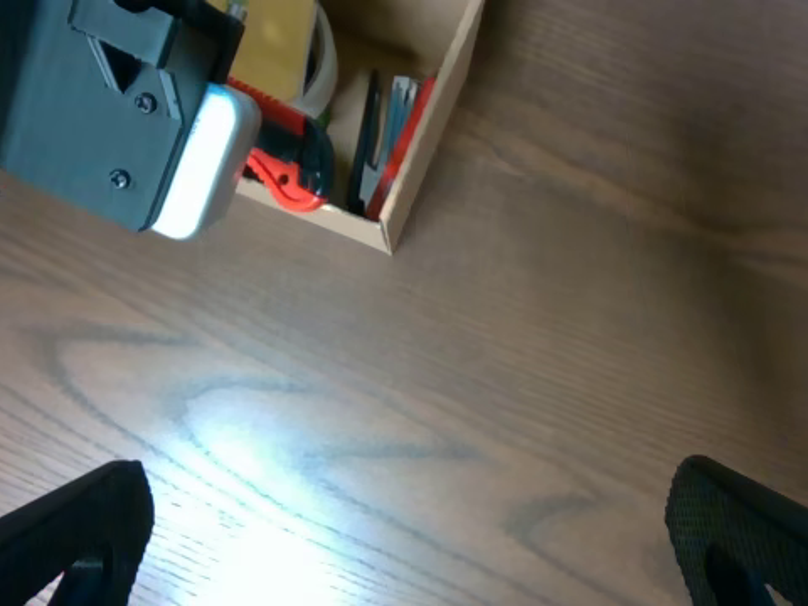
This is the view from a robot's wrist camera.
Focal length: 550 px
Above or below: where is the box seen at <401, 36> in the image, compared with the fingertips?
Above.
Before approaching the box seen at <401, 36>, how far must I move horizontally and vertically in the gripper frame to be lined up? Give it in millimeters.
5 millimeters to the left / 81 millimeters up.
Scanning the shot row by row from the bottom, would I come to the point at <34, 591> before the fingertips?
Yes.
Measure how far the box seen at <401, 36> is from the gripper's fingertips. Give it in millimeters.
Approx. 325 millimeters.
